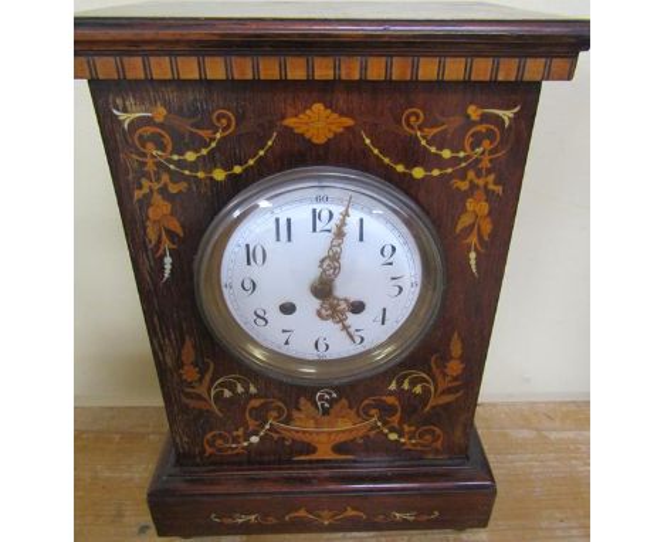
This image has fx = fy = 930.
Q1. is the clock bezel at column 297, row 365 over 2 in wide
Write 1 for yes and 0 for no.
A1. 1

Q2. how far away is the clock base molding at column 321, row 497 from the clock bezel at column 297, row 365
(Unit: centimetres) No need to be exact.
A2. 10

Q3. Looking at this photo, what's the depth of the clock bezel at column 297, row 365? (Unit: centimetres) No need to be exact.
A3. 54

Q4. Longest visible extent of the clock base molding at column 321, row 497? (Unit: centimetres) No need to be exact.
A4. 22

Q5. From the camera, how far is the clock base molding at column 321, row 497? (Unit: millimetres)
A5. 579

